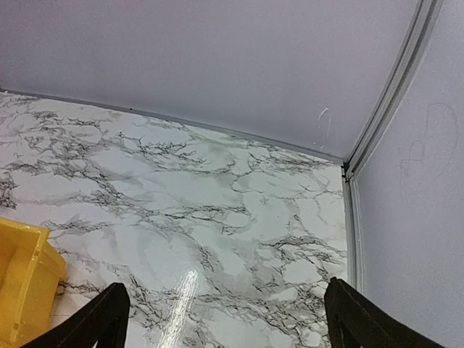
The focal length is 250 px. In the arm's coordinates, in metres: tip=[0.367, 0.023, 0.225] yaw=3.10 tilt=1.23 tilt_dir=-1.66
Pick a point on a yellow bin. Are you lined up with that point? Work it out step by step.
Yellow bin: at (32, 267)
Going straight down, the gripper lands at: (206, 344)
Gap right in the image ~ -0.198 m
Gap up in the image ~ 0.042 m
Image right, in the arm's axes = (cos(yaw), sin(yaw)) = (cos(3.10), sin(3.10)) = (-0.999, 0.042)
Image up, in the arm's axes = (-sin(yaw), cos(yaw)) = (-0.042, -0.999)
Move = gap right * image right + gap up * image up = -0.198 * (-0.999, 0.042) + 0.042 * (-0.042, -0.999) = (0.196, -0.050) m
New position = tip + move = (0.367, 0.023) + (0.196, -0.050) = (0.563, -0.027) m
Distance to move = sqrt(0.196**2 + (-0.050)**2) = 0.202 m
Lined up (within 0.02 m)? 0.202 >= 0.02, so no
